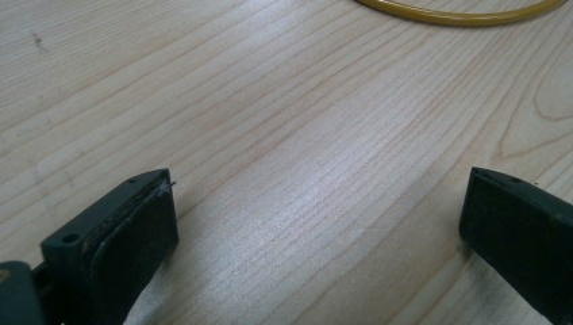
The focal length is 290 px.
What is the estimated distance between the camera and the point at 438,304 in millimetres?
87

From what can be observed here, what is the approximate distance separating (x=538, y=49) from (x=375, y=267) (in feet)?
0.416

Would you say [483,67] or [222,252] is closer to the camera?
[222,252]

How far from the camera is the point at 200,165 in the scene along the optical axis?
108 mm

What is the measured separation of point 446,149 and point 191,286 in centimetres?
10.1

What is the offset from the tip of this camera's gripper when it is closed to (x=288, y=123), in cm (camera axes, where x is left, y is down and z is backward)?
(0.9, -2.3, -0.2)

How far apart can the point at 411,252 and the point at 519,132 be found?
68mm

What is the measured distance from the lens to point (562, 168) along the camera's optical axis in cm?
10.6

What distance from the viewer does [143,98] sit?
122 millimetres

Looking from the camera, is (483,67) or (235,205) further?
(483,67)

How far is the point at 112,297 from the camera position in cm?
6.1

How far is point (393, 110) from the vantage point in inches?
4.65

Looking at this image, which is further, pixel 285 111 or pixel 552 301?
pixel 285 111

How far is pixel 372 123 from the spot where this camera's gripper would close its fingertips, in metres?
0.033

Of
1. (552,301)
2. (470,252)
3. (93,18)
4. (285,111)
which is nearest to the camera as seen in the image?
(552,301)

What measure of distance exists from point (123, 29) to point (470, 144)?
0.162m

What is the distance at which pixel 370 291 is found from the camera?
0.089m

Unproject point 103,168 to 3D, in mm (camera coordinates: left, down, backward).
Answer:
(68, 2, -108)

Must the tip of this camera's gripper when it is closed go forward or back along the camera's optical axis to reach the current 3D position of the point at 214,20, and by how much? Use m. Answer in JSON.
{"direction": "forward", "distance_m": 0.029}

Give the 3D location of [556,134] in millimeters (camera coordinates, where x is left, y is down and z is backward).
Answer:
(-104, -11, -112)

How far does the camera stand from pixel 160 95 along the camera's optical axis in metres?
0.123

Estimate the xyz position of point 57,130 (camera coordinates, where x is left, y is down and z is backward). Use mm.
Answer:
(91, -13, -116)

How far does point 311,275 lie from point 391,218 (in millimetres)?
33

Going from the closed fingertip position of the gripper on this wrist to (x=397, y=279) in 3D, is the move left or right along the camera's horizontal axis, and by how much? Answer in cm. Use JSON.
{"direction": "right", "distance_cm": 2.5}

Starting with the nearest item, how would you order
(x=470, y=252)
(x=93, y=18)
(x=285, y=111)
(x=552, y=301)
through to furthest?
(x=552, y=301) < (x=470, y=252) < (x=285, y=111) < (x=93, y=18)

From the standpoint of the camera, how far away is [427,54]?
0.431ft

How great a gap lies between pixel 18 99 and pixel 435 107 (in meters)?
0.174
